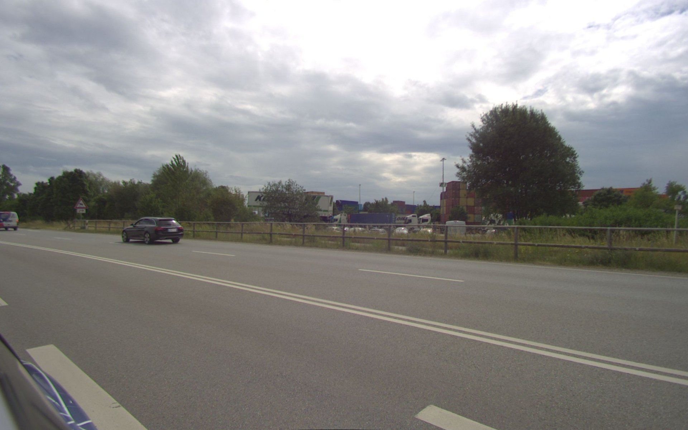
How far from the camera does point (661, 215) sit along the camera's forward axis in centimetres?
1891

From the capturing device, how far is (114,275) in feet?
30.8

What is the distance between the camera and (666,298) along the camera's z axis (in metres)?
6.31

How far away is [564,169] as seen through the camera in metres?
30.5

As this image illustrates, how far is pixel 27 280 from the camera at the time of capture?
8473mm

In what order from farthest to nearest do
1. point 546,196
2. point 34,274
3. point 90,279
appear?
1. point 546,196
2. point 34,274
3. point 90,279

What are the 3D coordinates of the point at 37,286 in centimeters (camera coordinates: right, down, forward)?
(-662, 155, 787)

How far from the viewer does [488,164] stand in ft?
109

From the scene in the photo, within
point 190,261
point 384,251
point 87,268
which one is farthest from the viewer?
point 384,251

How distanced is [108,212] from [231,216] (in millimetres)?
44211

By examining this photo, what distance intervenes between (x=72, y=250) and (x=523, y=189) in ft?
107

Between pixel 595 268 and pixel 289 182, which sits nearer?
pixel 595 268

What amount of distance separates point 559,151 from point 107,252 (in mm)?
36417

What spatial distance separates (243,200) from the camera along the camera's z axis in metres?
37.4

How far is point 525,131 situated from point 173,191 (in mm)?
39180

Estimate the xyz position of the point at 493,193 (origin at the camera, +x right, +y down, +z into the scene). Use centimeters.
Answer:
(1410, -177, 3253)

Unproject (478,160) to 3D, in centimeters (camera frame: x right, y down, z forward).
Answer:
(1382, -507, 3519)

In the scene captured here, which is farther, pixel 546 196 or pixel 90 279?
pixel 546 196

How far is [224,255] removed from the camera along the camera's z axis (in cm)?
1424

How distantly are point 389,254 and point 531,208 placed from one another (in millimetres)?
22376

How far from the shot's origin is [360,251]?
15.5 metres

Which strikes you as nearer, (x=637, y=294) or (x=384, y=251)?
(x=637, y=294)

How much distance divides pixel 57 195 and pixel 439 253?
5861 cm
